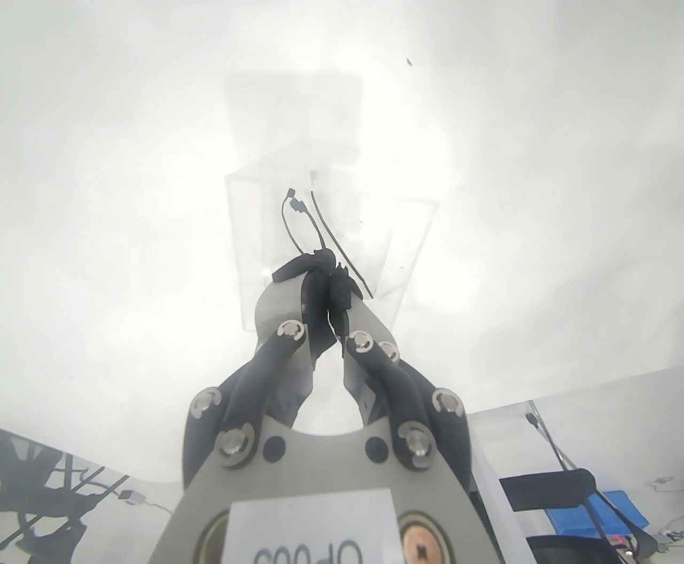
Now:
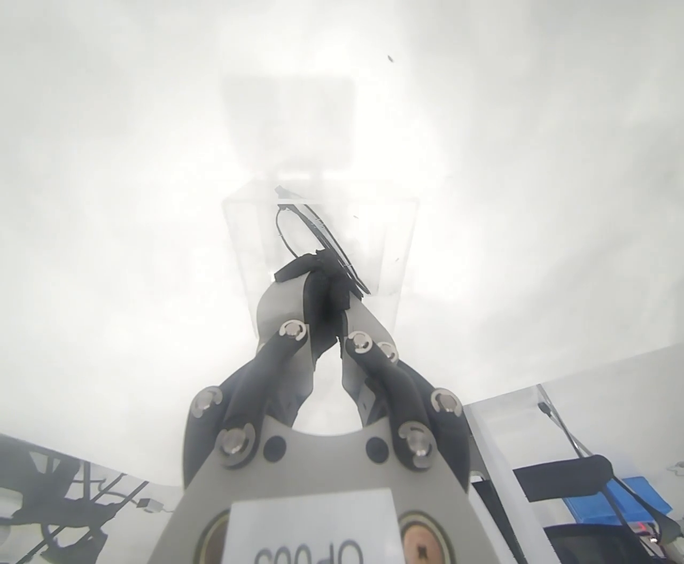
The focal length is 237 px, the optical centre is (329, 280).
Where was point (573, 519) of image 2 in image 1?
[553, 530]
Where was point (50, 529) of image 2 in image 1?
[27, 517]
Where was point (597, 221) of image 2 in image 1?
[604, 241]
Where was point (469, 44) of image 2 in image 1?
[490, 52]
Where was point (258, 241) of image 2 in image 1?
[259, 240]
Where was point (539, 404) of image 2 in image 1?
[527, 415]
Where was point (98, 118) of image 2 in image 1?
[99, 102]
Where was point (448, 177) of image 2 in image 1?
[458, 186]
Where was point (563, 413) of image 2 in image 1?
[550, 425]
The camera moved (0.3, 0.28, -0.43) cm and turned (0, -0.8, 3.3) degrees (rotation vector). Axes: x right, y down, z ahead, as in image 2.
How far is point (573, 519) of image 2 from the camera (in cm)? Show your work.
Match in image 1: (553, 530)
Lens distortion: small
With the camera's turn undone = (553, 530) rotated by (0, 0.8, -3.3) degrees = (574, 520)
Parallax in x = 574 - 573 = 1 px, too small to triangulate
Depth by eye ≈ 214.9 cm
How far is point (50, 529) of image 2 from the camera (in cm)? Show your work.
Match in image 1: (27, 517)
Lens distortion: small
With the camera's turn undone = (27, 517) rotated by (0, 0.8, -3.3) degrees = (49, 530)
Parallax in x = 49 - 50 = -1 px, too small to triangulate
Depth by eye ≈ 161.6 cm
